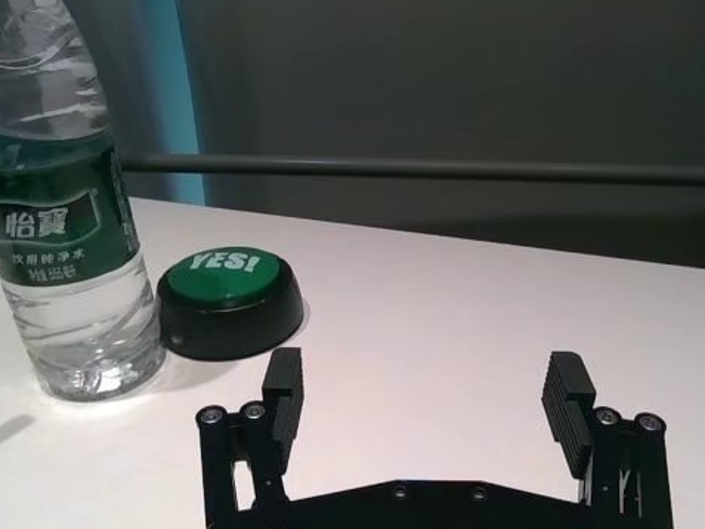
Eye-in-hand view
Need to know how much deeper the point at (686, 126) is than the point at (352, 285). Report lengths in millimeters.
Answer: 414
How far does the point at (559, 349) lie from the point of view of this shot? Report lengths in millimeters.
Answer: 323
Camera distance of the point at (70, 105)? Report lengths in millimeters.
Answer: 242
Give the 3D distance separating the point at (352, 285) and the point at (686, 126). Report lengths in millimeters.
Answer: 664
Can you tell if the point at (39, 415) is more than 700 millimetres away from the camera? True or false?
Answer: False
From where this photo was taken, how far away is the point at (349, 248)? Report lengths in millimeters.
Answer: 444
